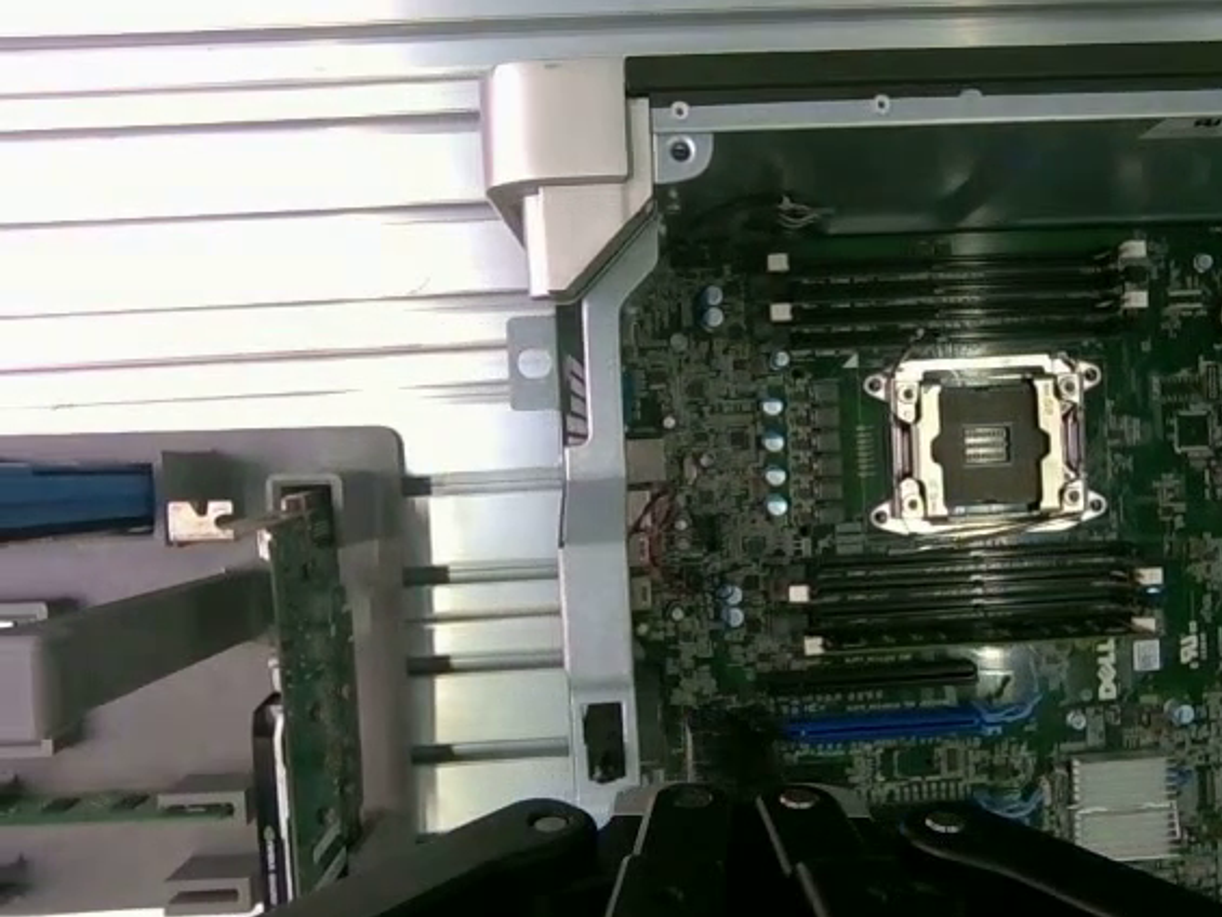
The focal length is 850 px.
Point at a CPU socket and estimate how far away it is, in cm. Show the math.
Pixel: (987, 446)
Edges: (892, 450), (1085, 442)
Size in pixels = √((1085 - 892)² + (450 - 442)²) = 193 px
Physical size ≈ 8.2 cm
Distance from the camera = focal length · physical size / size in pixels = 850 · 8.2 / 193 = 36.1 cm
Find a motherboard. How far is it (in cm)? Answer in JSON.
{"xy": [967, 496], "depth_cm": 35.9}
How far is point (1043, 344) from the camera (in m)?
0.36
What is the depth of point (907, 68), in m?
0.21
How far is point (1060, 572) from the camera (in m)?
0.36
